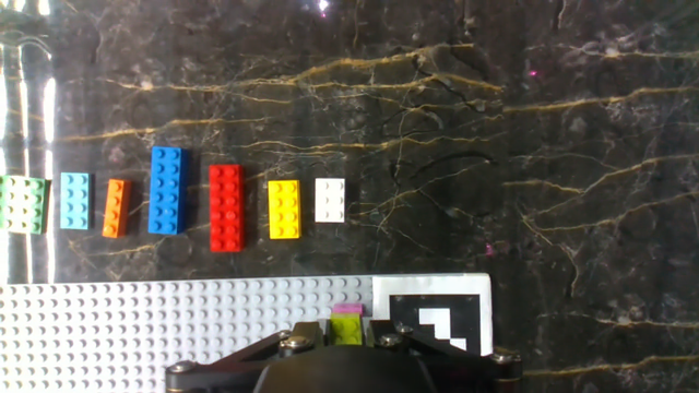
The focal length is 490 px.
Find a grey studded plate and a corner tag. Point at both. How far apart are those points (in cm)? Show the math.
Grey studded plate: at (164, 321), depth ≈ 28.3 cm
Corner tag: at (438, 311), depth ≈ 27.5 cm
Difference in the image plane ≈ 15.5 cm
Depth difference = 28.3 − 27.5 = 0.8 cm
Distance = √(difference in the image plane² + depth difference²) = √(15.5² + 0.8²) = 15.5 cm
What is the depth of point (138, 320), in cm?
28.3
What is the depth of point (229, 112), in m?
0.278
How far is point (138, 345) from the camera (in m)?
0.283
